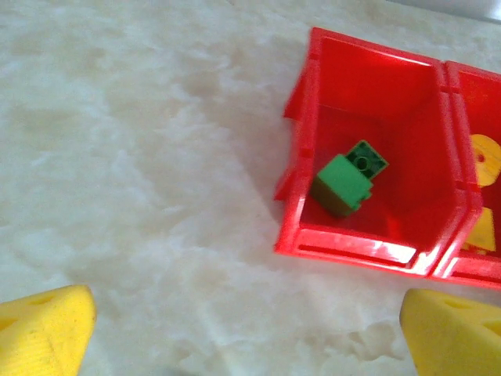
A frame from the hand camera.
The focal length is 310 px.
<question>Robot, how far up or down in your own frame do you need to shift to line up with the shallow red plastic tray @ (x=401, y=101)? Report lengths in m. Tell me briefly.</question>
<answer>Around 0.020 m up, I think.</answer>
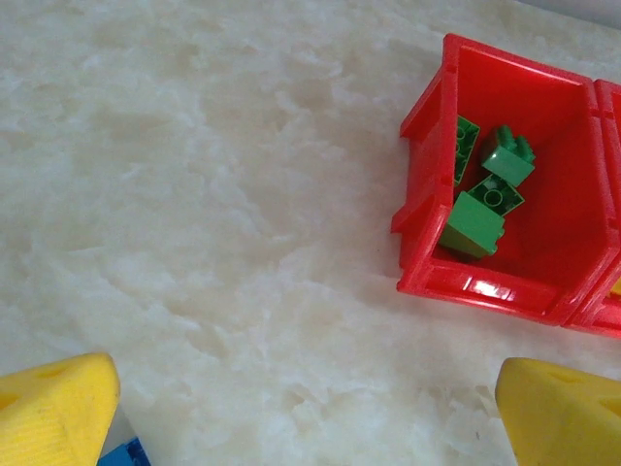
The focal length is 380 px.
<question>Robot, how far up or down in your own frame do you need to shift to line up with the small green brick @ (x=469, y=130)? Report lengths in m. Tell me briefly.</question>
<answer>Around 0.012 m up, I think.</answer>
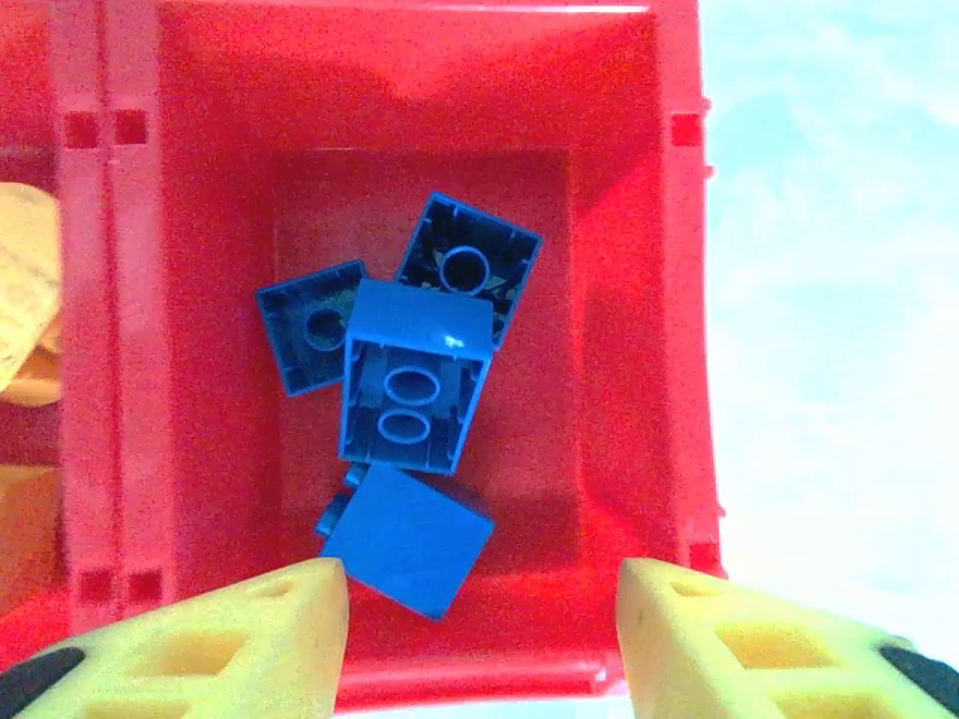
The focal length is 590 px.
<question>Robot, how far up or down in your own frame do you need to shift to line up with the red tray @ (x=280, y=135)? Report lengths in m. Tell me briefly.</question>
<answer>Around 0.058 m up, I think.</answer>
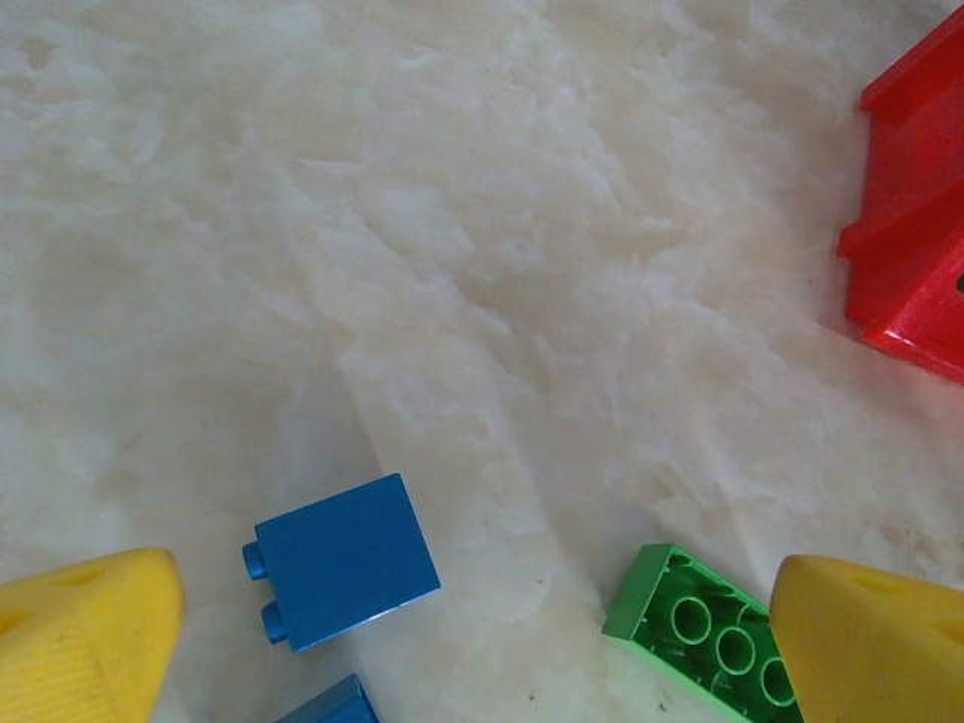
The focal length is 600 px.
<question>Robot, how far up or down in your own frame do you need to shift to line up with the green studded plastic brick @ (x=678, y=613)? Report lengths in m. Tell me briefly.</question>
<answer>Around 0.075 m down, I think.</answer>
